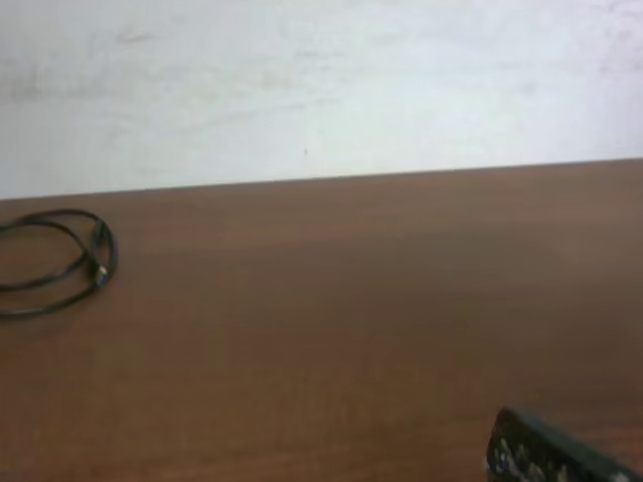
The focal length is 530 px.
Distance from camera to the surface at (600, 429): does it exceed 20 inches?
No.
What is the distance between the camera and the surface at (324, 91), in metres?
The surface at (324, 91) is at a depth of 0.599 metres.
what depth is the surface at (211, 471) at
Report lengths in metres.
From the lens, the surface at (211, 471) is about 0.282 metres away.
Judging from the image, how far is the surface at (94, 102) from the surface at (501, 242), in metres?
The 3D distance between the surface at (94, 102) and the surface at (501, 242) comes to 0.446 metres.
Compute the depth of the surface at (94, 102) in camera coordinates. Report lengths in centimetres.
From the viewpoint of this photo, the surface at (94, 102) is 54.5 centimetres away.
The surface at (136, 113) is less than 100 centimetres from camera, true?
Yes.
